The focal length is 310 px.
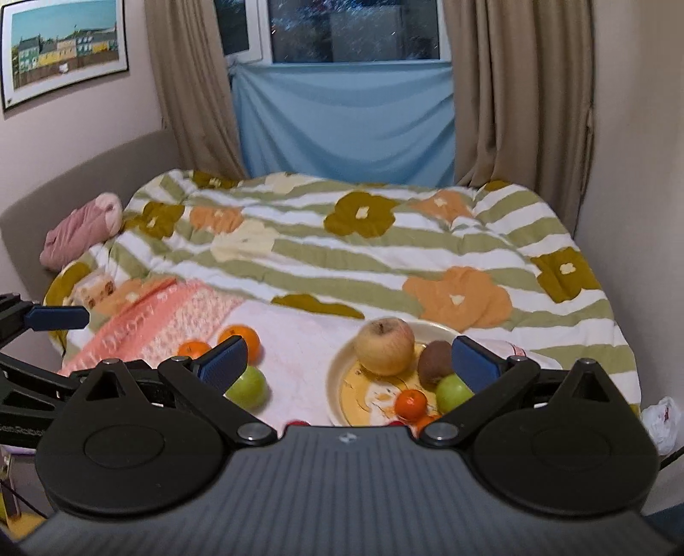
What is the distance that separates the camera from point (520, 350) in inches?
15.72

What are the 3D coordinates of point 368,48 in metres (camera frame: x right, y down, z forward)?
(0.106, -1.010, 1.253)

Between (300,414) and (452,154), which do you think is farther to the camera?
(452,154)

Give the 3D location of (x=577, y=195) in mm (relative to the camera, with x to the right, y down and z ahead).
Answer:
(1028, -299, 1118)

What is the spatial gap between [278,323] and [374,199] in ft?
2.378

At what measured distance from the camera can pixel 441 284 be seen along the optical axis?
795mm

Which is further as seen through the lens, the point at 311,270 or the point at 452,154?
the point at 452,154

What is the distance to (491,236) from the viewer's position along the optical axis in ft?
2.882

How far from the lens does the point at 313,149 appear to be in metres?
1.573

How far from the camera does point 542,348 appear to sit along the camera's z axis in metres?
0.571

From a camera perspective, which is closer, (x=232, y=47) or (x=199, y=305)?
(x=199, y=305)

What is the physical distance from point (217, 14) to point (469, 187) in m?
1.612

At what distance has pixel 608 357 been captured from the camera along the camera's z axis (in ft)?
1.574

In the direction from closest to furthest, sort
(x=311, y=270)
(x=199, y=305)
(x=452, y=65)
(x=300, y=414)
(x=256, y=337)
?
(x=300, y=414), (x=256, y=337), (x=199, y=305), (x=311, y=270), (x=452, y=65)

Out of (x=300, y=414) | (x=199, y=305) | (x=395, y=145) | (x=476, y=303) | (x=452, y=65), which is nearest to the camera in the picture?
(x=300, y=414)

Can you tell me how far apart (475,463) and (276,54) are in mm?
1759

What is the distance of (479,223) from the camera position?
3.371ft

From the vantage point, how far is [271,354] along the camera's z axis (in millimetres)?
427

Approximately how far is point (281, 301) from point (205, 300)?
299 millimetres

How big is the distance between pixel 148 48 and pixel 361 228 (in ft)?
5.240

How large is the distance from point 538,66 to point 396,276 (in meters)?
1.035

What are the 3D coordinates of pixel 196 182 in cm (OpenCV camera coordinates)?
(-73.3, -39.7, 141.5)

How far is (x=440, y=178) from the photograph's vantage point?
1.490 m
